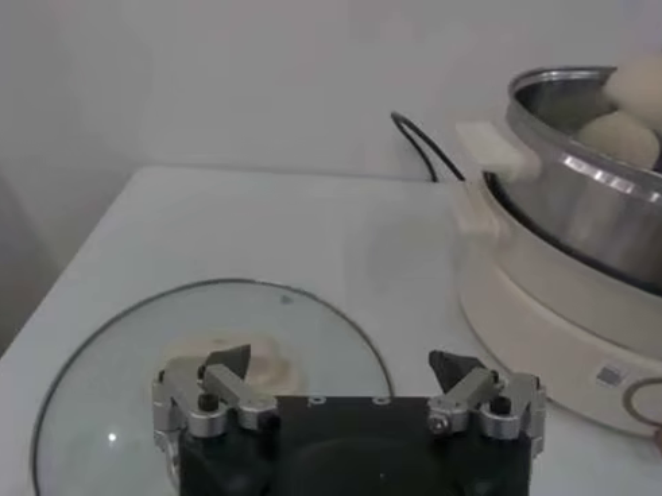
Compared with the spot at (331, 47), is the spot at (91, 444) farther from the camera?
A) Yes B) No
Answer:
B
What depth does the camera see the spot at (308, 347) at?
A) 14.1 centimetres B) 24.2 centimetres C) 41.5 centimetres
Answer:
C
Relative to the camera, is the spot at (446, 245) farther off than the spot at (449, 179)?
A) Yes B) No
Answer:
B
How far into the scene is the spot at (645, 278), counting from the camera?
A) 55.0 centimetres B) 8.7 centimetres C) 16.1 centimetres D) 29.8 centimetres
Answer:
D
Measure the spot at (331, 47) to the spot at (446, 245), straight line.
A) 29.6 centimetres B) 126.8 centimetres C) 61.3 centimetres D) 262.3 centimetres
Answer:
A
What distance is there between the spot at (645, 278) and the spot at (308, 347)?
A) 58.7 centimetres B) 26.8 centimetres
Answer:
B
What's the depth of the spot at (362, 82) in this frame?
A) 15.1 centimetres B) 30.2 centimetres C) 60.3 centimetres
Answer:
C
